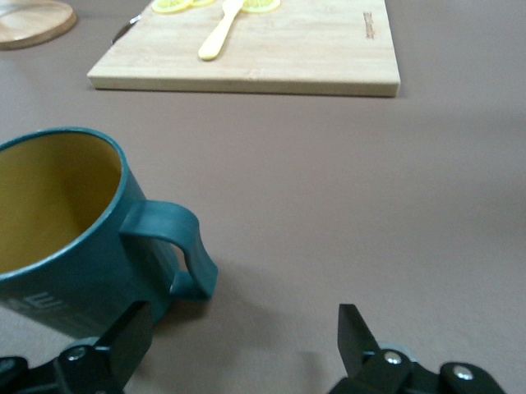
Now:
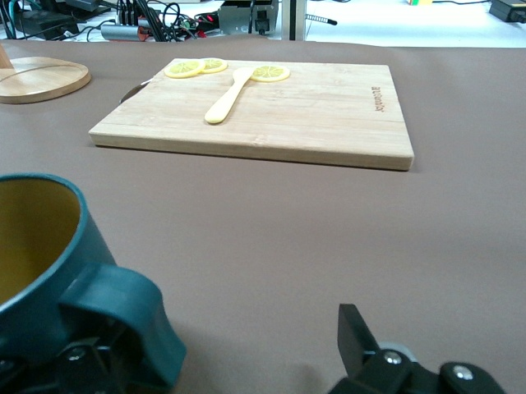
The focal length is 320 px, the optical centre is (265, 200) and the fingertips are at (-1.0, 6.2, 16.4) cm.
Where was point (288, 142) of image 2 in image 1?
[281, 75]
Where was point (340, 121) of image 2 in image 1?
[331, 50]
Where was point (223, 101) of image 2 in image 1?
[215, 36]
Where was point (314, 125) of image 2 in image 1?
[305, 57]
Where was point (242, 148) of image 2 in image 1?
[237, 84]
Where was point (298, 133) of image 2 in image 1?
[290, 65]
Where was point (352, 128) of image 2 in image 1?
[342, 57]
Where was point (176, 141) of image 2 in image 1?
[173, 80]
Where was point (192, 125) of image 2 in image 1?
[187, 63]
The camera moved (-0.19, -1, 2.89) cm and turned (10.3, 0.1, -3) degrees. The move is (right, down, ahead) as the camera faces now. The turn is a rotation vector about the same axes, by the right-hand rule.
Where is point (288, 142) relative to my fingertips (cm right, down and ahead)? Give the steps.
Same point in image 1: (281, 75)
Lens distortion: small
With the camera's turn undone = (281, 75) rotated by (-10.3, -0.1, 3) degrees = (284, 138)
Shift in x = 284 - 288 = -4 px, too small to triangulate
Estimated depth ≈ 30.6 cm
Right of the camera = (x - centre x) × depth / focal length = (288 - 265) × 30.6 / 320 = 2.2 cm
Down from the camera = (y - centre y) × depth / focal length = (142 - 200) × 30.6 / 320 = -5.5 cm
Offset = (right, down, depth) - fingertips = (2.2, -5.5, 30.6) - (-1.0, 6.2, 16.4) = (3.2, -11.7, 14.2) cm
If I closed now, would that point be between the fingertips? no
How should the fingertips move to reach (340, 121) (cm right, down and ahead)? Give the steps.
Same point in image 1: (331, 50)
Lens distortion: small
With the camera's turn undone = (331, 50) rotated by (-10.3, -0.1, 3) degrees = (332, 119)
Shift in x = 332 - 340 = -8 px, too small to triangulate
Estimated depth ≈ 33.6 cm
Right of the camera = (x - centre x) × depth / focal length = (340 - 265) × 33.6 / 320 = 7.9 cm
Down from the camera = (y - centre y) × depth / focal length = (121 - 200) × 33.6 / 320 = -8.3 cm
Offset = (right, down, depth) - fingertips = (7.9, -8.3, 33.6) - (-1.0, 6.2, 16.4) = (8.9, -14.5, 17.2) cm
If I closed now, would that point be between the fingertips? no
